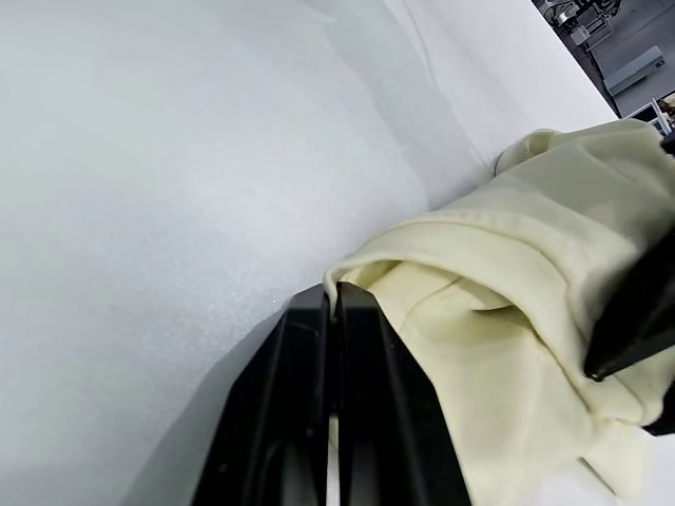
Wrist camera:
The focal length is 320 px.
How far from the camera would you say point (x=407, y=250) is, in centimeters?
It's about 10.7 centimeters away.
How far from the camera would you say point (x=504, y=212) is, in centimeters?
It's about 12.3 centimeters away.
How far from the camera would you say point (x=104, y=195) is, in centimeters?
It's about 8.1 centimeters away.
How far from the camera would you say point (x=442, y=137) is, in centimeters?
It's about 18.9 centimeters away.
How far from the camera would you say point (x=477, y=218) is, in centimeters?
It's about 12.1 centimeters away.
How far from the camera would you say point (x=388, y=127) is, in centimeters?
It's about 16.0 centimeters away.
